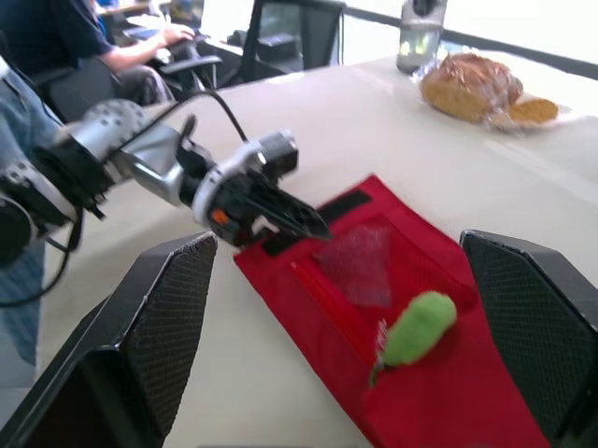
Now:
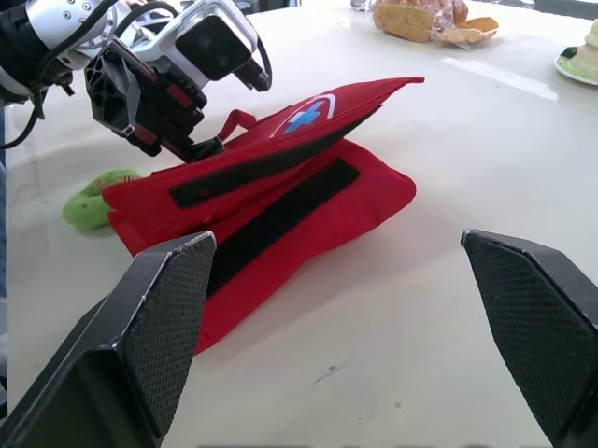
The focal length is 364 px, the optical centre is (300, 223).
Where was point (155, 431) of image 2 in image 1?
on the gripper
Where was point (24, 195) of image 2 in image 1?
[55, 297]
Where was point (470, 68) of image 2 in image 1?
[524, 162]
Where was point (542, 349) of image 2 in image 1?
on the gripper
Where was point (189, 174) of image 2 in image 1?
moved
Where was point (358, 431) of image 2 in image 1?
out of view
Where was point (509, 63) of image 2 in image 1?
[568, 159]
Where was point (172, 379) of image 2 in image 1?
on the gripper
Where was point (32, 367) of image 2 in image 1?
out of view
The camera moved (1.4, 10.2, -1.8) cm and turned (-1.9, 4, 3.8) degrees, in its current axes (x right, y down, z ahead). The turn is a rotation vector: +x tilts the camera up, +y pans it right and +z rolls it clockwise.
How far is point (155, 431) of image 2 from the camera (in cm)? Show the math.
In image 1: it moves with the camera, so can't triangulate
Depth by eye: about 6.5 cm
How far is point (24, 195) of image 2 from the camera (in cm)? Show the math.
In image 1: (55, 297)
Lens distortion: small
Corrected for the turn = (55, 297) rotated by (1.9, -4, -3.8) degrees = (24, 306)
Shift in y = 306 - 195 = 111 px
Pixels from centre = 306 - 223 = 83 px
Depth = (focal length * move down - pixels from centre * move ahead) / shift = (364 * 10.2 - 83 * (-1.8)) / 111 = (3712.8 - (-149.4)) / 111 = 3862.2 / 111 = 34.8 cm
